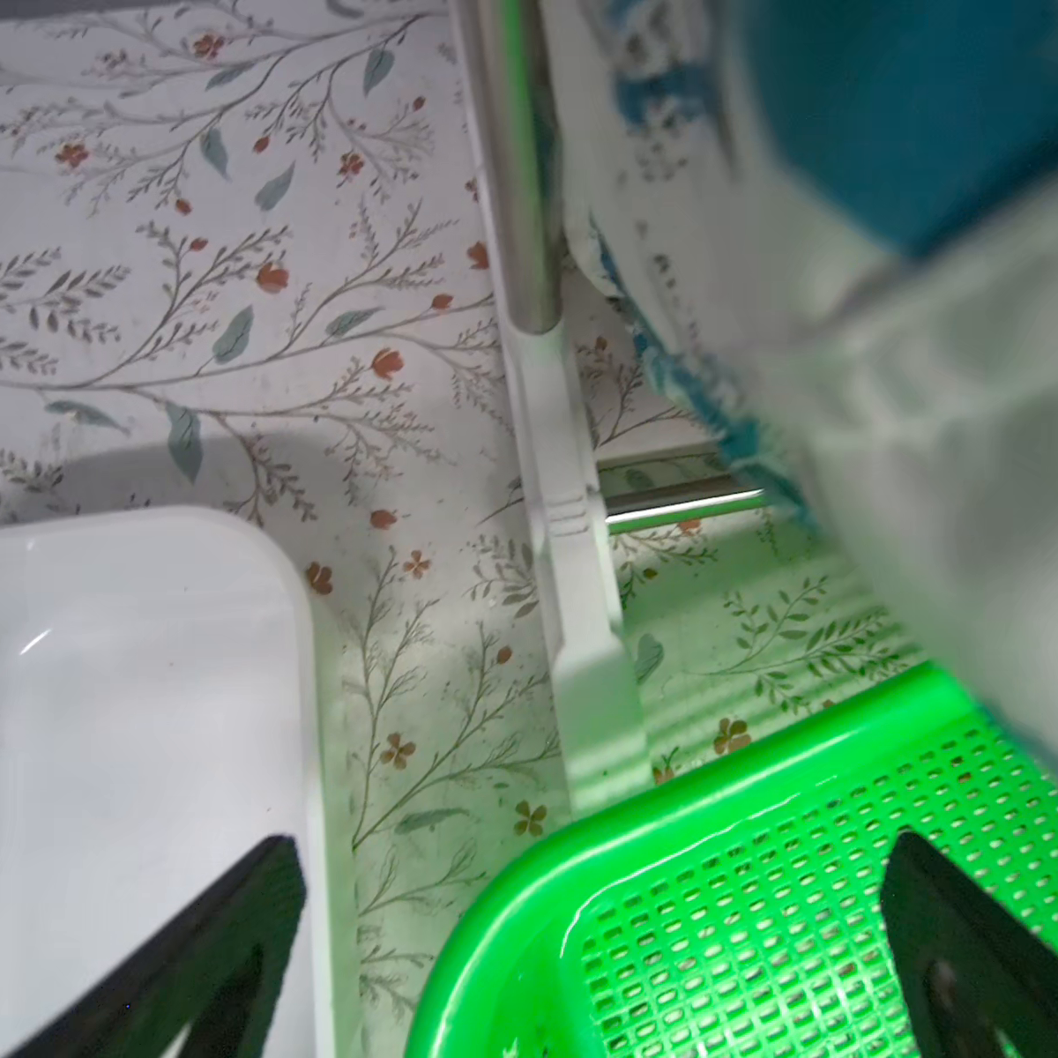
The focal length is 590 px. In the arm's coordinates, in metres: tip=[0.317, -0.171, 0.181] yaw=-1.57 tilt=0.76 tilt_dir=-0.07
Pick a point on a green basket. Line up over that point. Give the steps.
Green basket: pixel (687, 927)
Where the gripper would land: (565, 771)
Gap right in the image: about 0.048 m
Gap up in the image: about -0.055 m
Image right, in the arm's axes = (cos(yaw), sin(yaw)) = (cos(-1.57), sin(-1.57)) = (0.001, -1.000)
Image up, in the arm's axes = (-sin(yaw), cos(yaw)) = (1.000, 0.001)
Move = gap right * image right + gap up * image up = 0.048 * (0.001, -1.000) + (-0.055) * (1.000, 0.001) = (-0.055, -0.048) m
Target = tip + move = (0.317, -0.171) + (-0.055, -0.048) = (0.262, -0.219) m
Distance to move = sqrt((-0.055)^2 + (-0.048)^2) = 0.073 m
Lined up already (within 0.02 m)? 0.073 >= 0.02, so no
